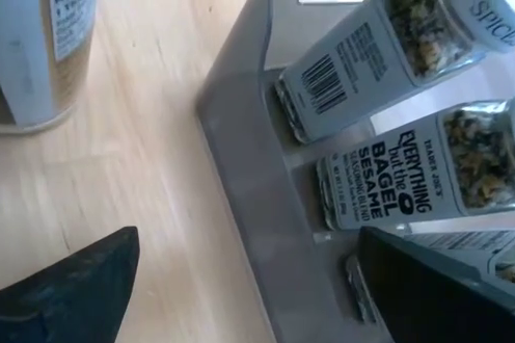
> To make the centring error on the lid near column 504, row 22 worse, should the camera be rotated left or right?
Left.
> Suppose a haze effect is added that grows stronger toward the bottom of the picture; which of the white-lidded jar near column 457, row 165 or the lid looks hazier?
The white-lidded jar.
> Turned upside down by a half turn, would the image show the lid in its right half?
No.
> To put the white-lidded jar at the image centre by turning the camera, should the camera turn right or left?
Right.
